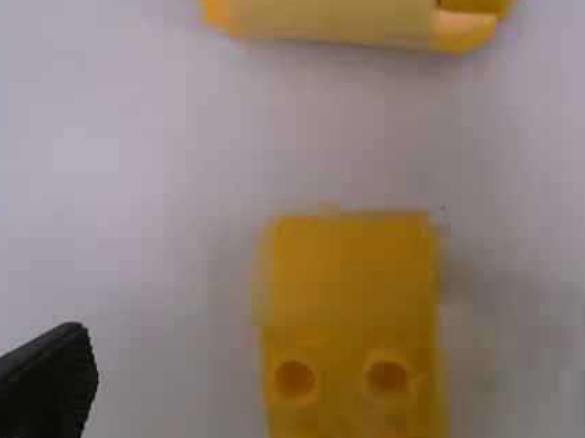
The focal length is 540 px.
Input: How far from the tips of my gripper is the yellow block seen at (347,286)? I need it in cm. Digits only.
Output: 1.1
